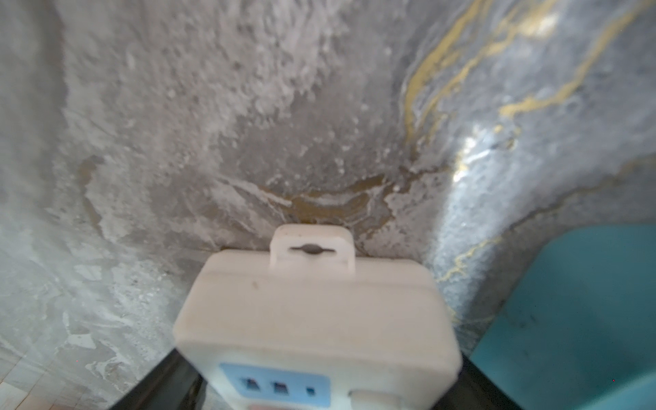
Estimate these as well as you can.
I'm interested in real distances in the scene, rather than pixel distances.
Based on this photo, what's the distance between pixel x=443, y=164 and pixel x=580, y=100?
~2.6 cm
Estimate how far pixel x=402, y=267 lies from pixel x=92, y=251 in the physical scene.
~12.4 cm
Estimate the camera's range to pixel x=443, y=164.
~5.6 cm
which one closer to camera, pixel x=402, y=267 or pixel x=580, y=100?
Pixel x=580, y=100
